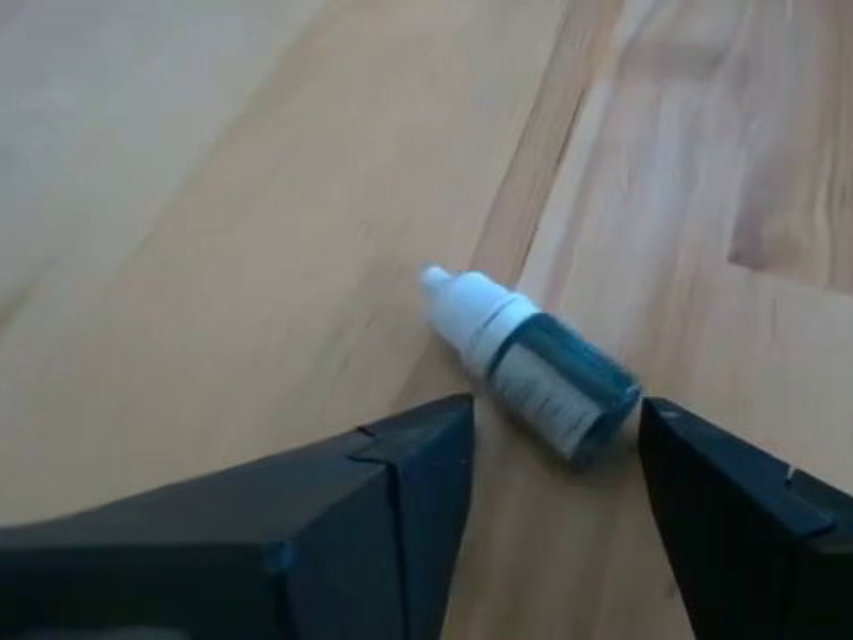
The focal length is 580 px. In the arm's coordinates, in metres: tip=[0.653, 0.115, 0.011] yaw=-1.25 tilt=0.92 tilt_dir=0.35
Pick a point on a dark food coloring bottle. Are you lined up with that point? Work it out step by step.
Dark food coloring bottle: pixel (535, 370)
Spot straight below the gripper: (567, 418)
Error right in the image ≈ -0.006 m
Error up in the image ≈ 0.004 m
Image right, in the arm's axes = (cos(yaw), sin(yaw)) = (cos(-1.25), sin(-1.25)) = (0.315, -0.949)
Image up, in the arm's axes = (-sin(yaw), cos(yaw)) = (0.949, 0.315)
Move = error right · image right + error up · image up = -0.006 · (0.315, -0.949) + 0.004 · (0.949, 0.315) = (0.002, 0.007) m
New position = tip + move = (0.653, 0.115) + (0.002, 0.007) = (0.655, 0.122) m
Distance to move = √(0.002² + 0.007²) = 0.007 m
Lined up (within 0.02 m)? 0.007 < 0.02, so yes
